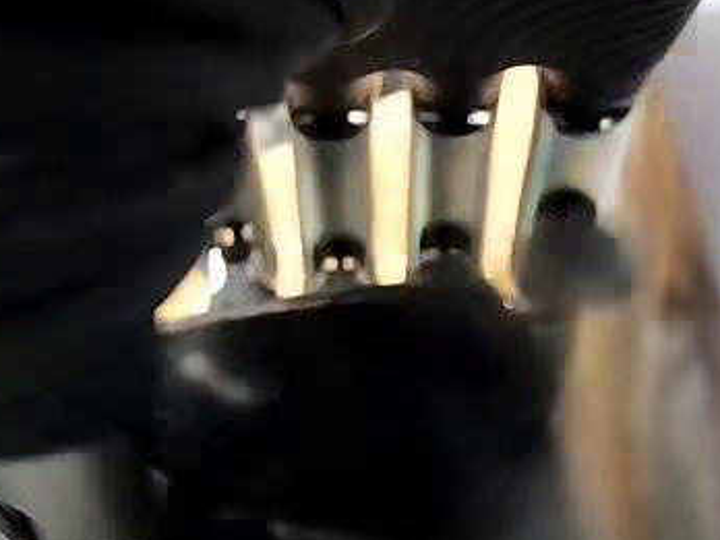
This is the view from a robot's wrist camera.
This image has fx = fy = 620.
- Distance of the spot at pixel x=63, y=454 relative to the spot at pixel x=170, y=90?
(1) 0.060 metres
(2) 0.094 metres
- 1
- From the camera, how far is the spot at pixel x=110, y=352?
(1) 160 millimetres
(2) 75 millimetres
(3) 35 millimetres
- 2
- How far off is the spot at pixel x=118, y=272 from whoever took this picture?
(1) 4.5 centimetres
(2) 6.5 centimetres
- 2
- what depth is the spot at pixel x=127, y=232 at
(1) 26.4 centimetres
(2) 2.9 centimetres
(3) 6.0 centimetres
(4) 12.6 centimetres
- 3
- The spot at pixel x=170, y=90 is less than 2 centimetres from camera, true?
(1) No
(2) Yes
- 1
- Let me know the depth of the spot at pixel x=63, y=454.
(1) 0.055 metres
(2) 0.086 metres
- 2
